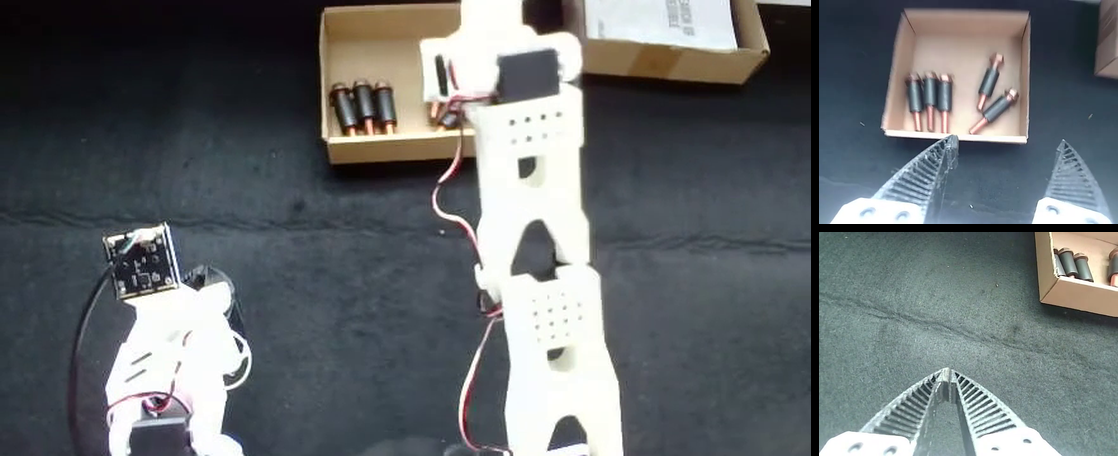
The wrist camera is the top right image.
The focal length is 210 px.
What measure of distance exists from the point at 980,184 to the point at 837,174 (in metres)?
0.188

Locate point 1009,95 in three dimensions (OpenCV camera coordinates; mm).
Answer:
(53, -16, 263)

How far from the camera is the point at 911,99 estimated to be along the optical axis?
268mm

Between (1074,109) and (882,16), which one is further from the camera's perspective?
(882,16)

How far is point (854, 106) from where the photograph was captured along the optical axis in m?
0.296

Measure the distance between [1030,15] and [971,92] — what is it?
14.0cm

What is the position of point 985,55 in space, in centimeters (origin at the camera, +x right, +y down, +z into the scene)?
(2.6, -7.3, 29.2)

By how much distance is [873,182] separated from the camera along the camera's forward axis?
273 mm

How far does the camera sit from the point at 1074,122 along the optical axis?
0.873 ft

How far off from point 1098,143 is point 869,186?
0.950ft

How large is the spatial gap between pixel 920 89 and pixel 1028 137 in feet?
0.498

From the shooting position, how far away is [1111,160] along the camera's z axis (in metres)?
0.253

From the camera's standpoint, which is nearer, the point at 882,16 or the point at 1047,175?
the point at 1047,175

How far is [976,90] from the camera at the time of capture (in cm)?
28.2

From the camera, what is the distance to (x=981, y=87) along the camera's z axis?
26.5 centimetres

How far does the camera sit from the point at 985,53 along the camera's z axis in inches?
11.51

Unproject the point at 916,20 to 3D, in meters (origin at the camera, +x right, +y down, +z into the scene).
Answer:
(-0.065, -0.114, 0.276)

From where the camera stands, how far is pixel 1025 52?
0.273 meters

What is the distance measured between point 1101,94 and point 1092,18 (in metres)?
0.108

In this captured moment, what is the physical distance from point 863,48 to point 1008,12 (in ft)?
0.707
